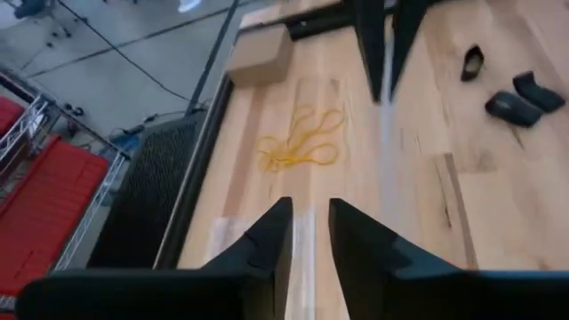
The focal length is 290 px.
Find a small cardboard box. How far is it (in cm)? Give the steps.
Pixel: (260, 60)
Endpoints: (229, 63), (291, 50)
Apparent span = √((291 - 229)² + (63 - 50)²) = 63 px
Physical span ≈ 12.3 cm
Depth = focal length × physical span / apparent span = 290 × 12.3 / 63 = 56.6 cm
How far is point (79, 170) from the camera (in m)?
1.083
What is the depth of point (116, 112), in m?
2.378
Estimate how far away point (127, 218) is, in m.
0.704
